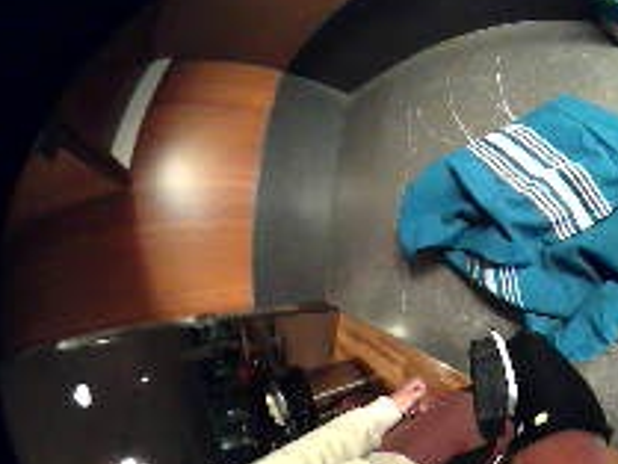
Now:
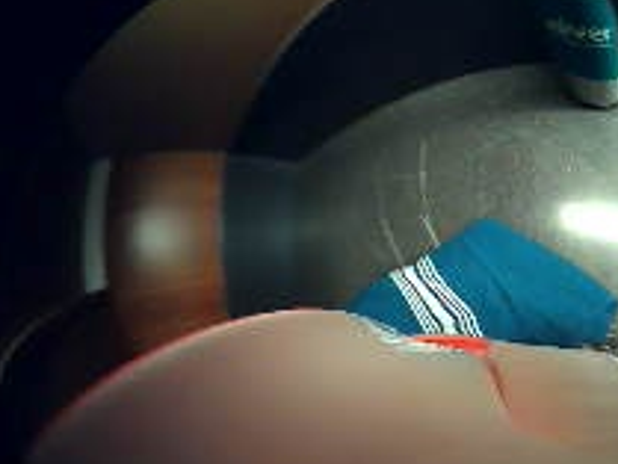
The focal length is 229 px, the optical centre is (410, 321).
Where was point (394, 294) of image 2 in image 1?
[470, 157]
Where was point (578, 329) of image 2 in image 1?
out of view
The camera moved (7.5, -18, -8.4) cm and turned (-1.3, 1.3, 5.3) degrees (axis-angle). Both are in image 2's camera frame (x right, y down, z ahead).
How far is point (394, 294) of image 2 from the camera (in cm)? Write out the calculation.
In image 1: (470, 157)
Lens distortion: too large to triangulate
Depth ≈ 33.5 cm
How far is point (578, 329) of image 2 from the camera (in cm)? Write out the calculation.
In image 1: out of view, so can't triangulate
Depth ≈ 20.3 cm
